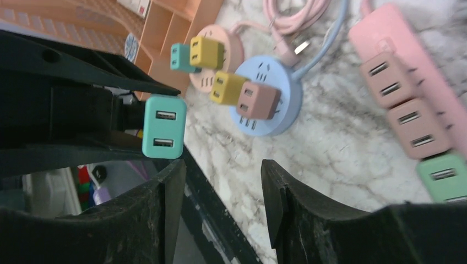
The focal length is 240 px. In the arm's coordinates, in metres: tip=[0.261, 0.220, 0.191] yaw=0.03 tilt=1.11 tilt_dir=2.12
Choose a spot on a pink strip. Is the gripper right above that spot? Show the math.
Pink strip: at (385, 33)
Spot straight below the gripper: (336, 149)
Gap right in the image ≈ 0.059 m
Gap up in the image ≈ 0.108 m
Image right, in the arm's axes = (cos(yaw), sin(yaw)) = (cos(0.03), sin(0.03)) = (1.000, 0.030)
Image up, in the arm's axes = (-sin(yaw), cos(yaw)) = (-0.030, 1.000)
Move = gap right · image right + gap up · image up = 0.059 · (1.000, 0.030) + 0.108 · (-0.030, 1.000) = (0.056, 0.110) m
Goal = tip + move = (0.261, 0.220) + (0.056, 0.110) = (0.317, 0.330) m
Length of the move = √(0.056² + 0.110²) = 0.123 m
Lined up (within 0.02 m)? 0.123 ≥ 0.02, so no
